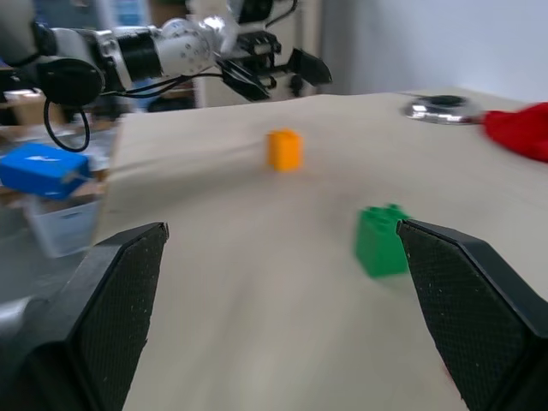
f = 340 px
the surface at <490, 357> camera distance ... 6.4 cm
depth margin the surface at <188, 61> over the surface at <134, 299> ... 30.4 cm
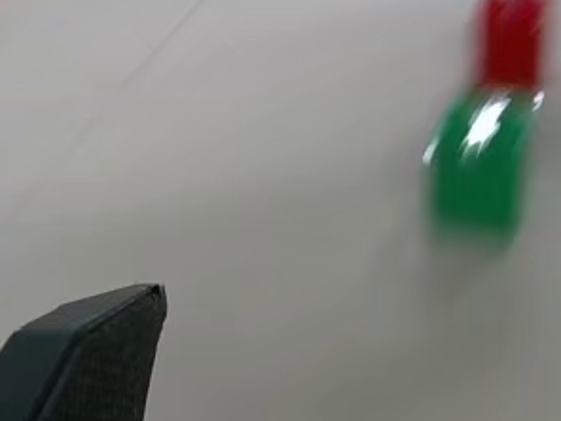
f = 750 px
the surface at <501, 10> camera distance ... 30.8 cm
depth margin the surface at <501, 207> over the surface at <57, 365> ... 18.1 cm
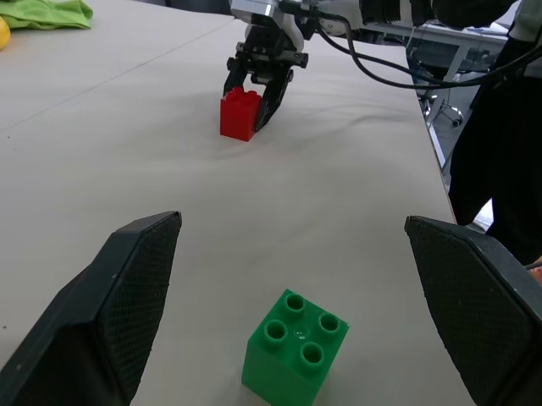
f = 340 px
the surface at <349, 153> camera distance ... 33.0 cm
